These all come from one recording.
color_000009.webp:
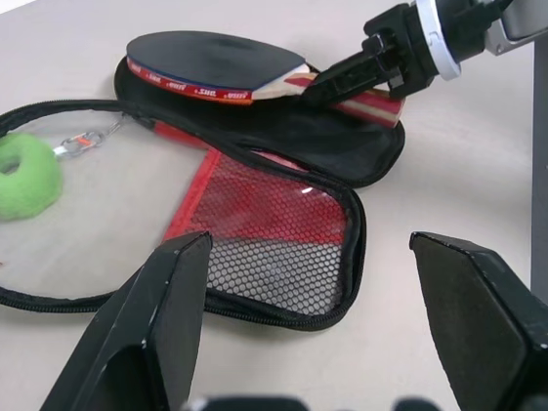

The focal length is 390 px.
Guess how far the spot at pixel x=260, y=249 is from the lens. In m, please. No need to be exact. 0.24
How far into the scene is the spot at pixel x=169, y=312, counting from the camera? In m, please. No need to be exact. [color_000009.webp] 0.07
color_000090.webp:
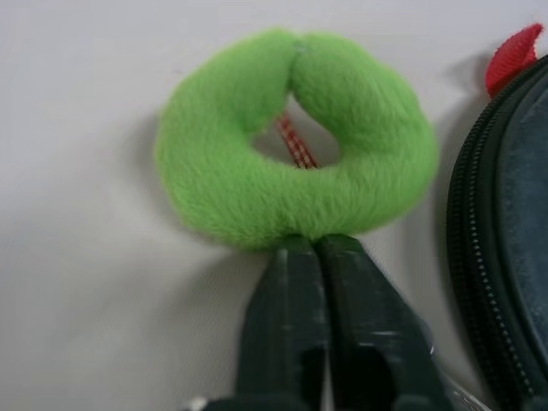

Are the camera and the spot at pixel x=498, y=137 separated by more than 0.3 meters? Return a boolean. False
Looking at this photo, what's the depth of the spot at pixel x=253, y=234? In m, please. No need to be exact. 0.09
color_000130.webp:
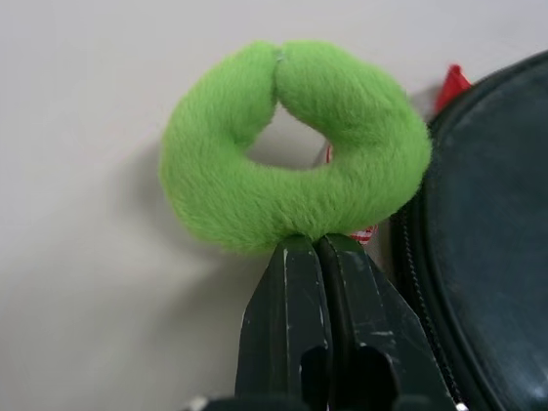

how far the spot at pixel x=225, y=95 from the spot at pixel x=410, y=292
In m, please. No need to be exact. 0.07
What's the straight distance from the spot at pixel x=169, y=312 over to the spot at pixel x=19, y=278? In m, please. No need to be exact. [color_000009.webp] 0.21
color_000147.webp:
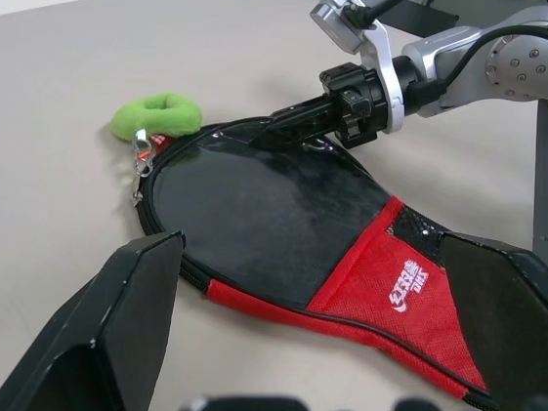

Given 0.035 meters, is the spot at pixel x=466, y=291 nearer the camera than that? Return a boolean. False
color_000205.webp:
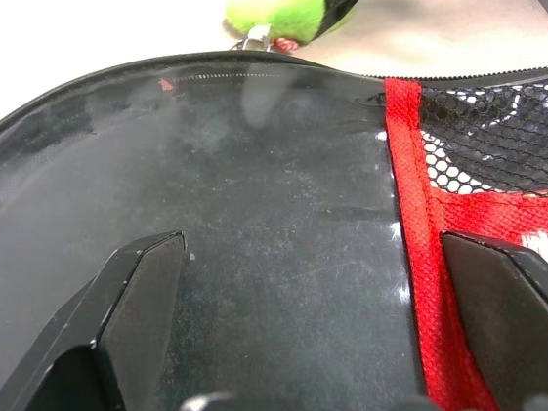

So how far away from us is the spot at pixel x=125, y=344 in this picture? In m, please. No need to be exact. 0.07
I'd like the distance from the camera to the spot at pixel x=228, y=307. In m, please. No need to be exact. 0.10
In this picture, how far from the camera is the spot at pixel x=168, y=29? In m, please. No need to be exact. 0.22
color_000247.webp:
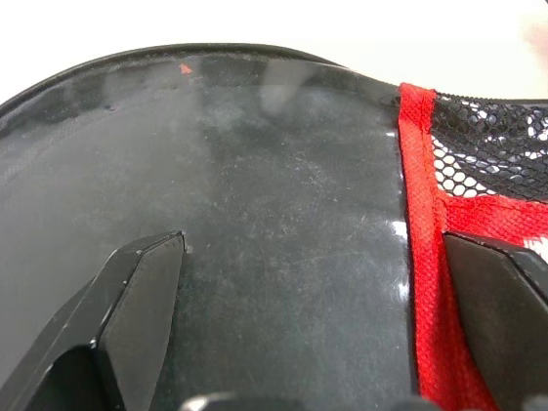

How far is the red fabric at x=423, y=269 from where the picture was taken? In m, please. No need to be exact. 0.11
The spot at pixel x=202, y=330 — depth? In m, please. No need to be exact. 0.10
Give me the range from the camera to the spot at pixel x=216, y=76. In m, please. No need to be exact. 0.16
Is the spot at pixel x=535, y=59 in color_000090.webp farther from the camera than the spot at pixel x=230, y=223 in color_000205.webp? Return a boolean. True
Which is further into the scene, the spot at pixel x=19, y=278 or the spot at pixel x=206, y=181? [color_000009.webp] spot at pixel x=206, y=181
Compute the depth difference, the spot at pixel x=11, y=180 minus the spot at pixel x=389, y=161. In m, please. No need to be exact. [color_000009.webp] -0.04
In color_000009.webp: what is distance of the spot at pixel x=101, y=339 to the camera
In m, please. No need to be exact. 0.06
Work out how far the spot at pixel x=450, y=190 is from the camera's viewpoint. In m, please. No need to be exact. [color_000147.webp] 0.34
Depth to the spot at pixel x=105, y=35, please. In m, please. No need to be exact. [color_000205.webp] 0.23
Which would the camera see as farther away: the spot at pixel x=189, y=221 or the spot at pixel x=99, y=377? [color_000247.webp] spot at pixel x=189, y=221
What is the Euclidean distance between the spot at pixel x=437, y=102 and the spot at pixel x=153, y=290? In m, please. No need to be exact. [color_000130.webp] 0.13
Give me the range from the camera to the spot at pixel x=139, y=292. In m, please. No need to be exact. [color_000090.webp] 0.11
